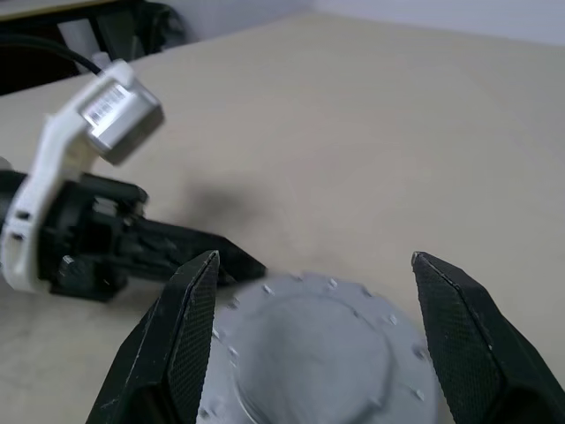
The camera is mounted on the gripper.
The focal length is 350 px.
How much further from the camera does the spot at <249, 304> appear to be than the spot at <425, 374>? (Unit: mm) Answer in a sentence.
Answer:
The camera's distance to the spot at <249, 304> is greater than its distance to the spot at <425, 374> by 24mm.
